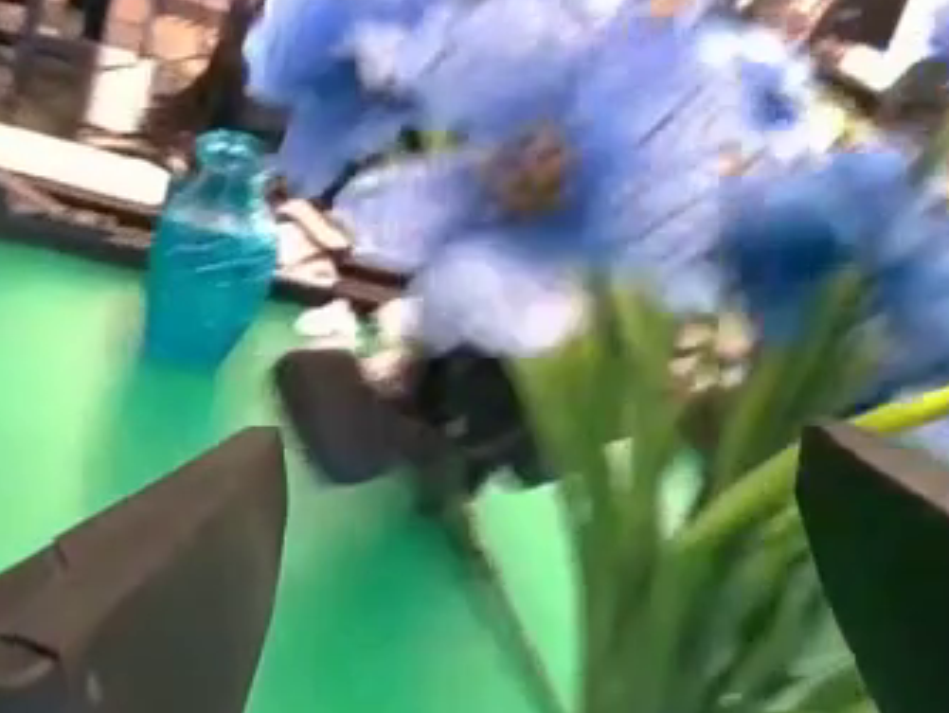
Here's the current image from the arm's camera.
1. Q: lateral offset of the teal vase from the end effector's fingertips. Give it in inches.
It's 5.5 inches to the left.
